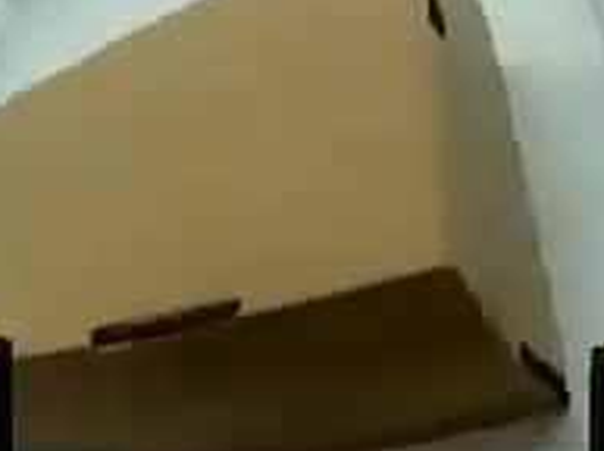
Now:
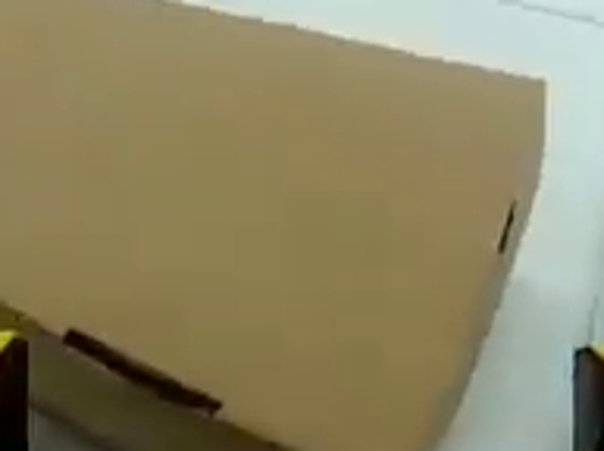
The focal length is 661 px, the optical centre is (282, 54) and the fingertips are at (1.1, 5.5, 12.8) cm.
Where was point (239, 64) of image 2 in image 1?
[173, 54]
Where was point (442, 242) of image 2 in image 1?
[385, 56]
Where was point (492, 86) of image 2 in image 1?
out of view
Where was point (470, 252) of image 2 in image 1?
[411, 45]
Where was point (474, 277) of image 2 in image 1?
[426, 61]
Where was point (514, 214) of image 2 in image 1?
out of view
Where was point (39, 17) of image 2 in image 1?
out of view
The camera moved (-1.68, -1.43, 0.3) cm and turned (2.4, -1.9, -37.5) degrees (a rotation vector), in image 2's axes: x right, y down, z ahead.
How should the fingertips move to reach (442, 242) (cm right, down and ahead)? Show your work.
Same point in image 1: (385, 56)
Lens distortion: too large to triangulate
Depth by eye ≈ 15.6 cm
Right of the camera ≈ 4.0 cm
Down from the camera ≈ 4.7 cm
Offset = (right, down, depth) - fingertips = (4.0, 4.7, 15.6) - (1.1, 5.5, 12.8) = (2.9, -0.8, 2.8) cm
Between the fingers? no
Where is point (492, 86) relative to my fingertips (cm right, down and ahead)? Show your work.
Same point in image 1: out of view, so can't triangulate
Depth by eye ≈ 21.5 cm
Right of the camera ≈ 7.1 cm
Down from the camera ≈ 1.1 cm
Offset = (right, down, depth) - fingertips = (7.1, 1.1, 21.5) - (1.1, 5.5, 12.8) = (6.0, -4.4, 8.7) cm
Between the fingers? no
